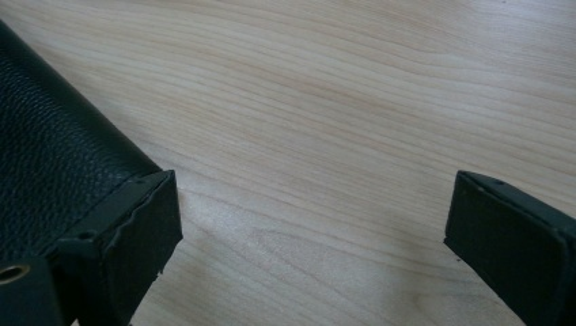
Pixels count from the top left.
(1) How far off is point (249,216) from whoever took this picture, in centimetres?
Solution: 11.4 centimetres
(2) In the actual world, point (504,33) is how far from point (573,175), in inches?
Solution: 3.7 inches
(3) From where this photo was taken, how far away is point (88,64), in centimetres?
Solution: 14.8 centimetres
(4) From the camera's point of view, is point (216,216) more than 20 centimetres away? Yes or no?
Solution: no
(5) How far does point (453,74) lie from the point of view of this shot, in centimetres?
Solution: 15.4 centimetres
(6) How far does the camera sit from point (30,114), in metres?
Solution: 0.102 metres
